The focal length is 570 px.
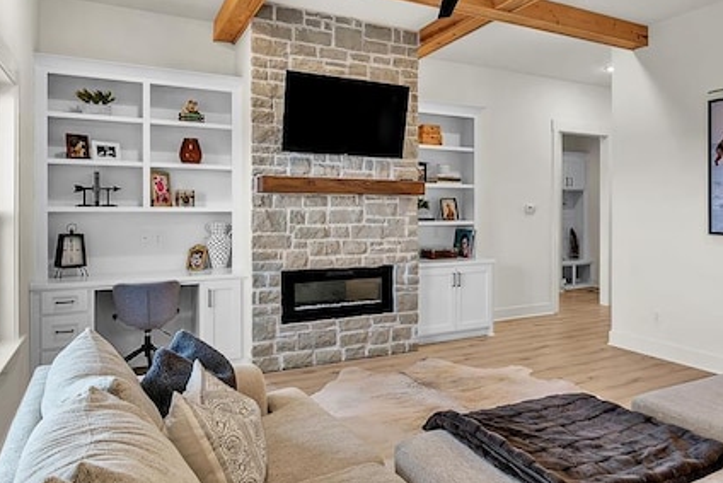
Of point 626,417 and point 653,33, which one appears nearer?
point 626,417

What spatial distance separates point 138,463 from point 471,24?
4.16 meters

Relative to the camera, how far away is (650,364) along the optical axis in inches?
177

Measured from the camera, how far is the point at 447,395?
156 inches

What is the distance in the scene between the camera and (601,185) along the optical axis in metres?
7.93

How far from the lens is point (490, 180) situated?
627 cm

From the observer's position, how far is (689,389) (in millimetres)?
2598

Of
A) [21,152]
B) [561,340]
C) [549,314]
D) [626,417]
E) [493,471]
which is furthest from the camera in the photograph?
[549,314]

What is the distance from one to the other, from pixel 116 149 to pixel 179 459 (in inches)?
153

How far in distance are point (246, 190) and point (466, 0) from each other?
88.4 inches

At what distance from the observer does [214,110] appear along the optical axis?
5087 millimetres

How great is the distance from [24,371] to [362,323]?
2.39 m

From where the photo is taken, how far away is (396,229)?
5133 millimetres

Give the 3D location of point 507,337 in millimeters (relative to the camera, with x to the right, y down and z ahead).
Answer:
(1446, 936, 5585)

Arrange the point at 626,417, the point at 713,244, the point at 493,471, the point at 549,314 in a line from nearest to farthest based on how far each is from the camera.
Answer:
the point at 493,471 < the point at 626,417 < the point at 713,244 < the point at 549,314

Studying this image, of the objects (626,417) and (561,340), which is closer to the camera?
(626,417)

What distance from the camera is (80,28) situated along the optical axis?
4632 mm

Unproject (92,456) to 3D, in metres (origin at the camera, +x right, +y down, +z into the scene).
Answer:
(-0.46, 0.37, 1.09)

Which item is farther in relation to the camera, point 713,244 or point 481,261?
point 481,261

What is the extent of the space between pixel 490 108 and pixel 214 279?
3.50 metres

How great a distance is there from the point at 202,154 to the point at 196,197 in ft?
1.21

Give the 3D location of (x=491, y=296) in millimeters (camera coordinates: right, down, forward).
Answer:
(1333, 550, 5742)

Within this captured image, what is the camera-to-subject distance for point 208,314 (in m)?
4.64
